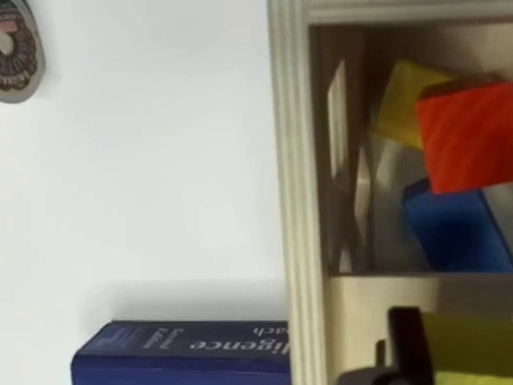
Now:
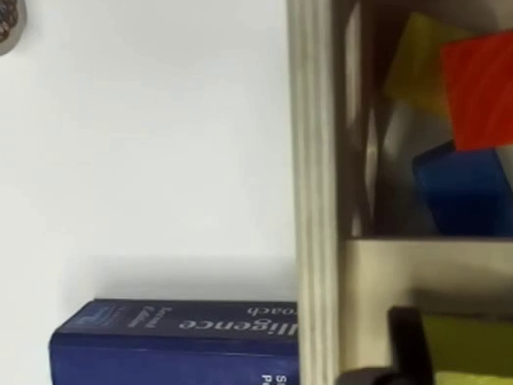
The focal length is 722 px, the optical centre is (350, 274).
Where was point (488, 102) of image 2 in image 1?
[460, 150]
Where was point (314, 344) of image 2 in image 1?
[306, 372]
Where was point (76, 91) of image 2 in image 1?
[91, 130]
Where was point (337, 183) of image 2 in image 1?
[322, 230]
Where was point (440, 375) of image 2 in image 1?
on the gripper
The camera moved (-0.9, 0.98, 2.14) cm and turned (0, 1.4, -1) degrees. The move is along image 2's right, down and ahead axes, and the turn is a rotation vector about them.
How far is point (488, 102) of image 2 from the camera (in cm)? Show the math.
Same point in image 1: (460, 150)
Lens distortion: small
Without the rotation = (460, 150) rotated by (0, -1.4, 1) degrees = (444, 152)
Disparity in y = 152 - 102 = 50 px
Pixels from centre = 152 - 274 = -122 px
Depth = (focal length · move down - pixels from centre · move ahead) / disparity = (722 · 0.98 - (-122) · 2.14) / 50 = (707.56 - (-261.08)) / 50 = 968.64 / 50 = 19.4 cm
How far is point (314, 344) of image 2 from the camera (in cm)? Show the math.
Same point in image 1: (306, 372)
Lens distortion: small
Without the rotation = (306, 372) rotated by (0, -1.4, 1) degrees = (287, 371)
Disparity in x = 287 - 314 = -27 px
Pixels from centre = 287 - 350 = -63 px
Depth = (focal length · move right - pixels from centre · move ahead) / disparity = (722 · (-0.9) - (-63) · 2.14) / (-27) = (-649.8 - (-134.82)) / (-27) = -514.98 / (-27) = 19.1 cm
